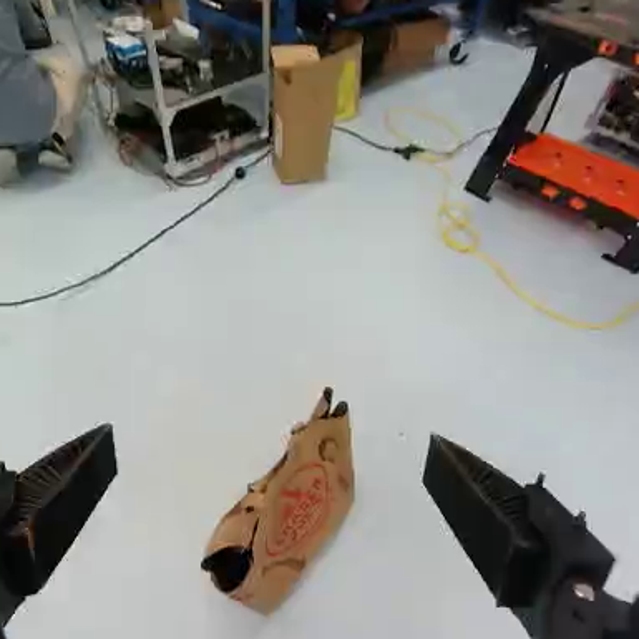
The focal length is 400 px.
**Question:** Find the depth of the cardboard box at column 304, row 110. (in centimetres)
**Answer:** Around 149.1 centimetres.

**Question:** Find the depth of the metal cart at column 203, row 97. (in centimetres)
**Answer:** Around 148.0 centimetres.

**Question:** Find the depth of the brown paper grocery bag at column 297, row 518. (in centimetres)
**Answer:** Around 73.9 centimetres.

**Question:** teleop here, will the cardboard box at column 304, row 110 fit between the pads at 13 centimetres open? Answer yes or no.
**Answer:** No.

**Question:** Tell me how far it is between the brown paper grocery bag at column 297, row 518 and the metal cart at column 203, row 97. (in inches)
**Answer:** Around 59.1 inches.

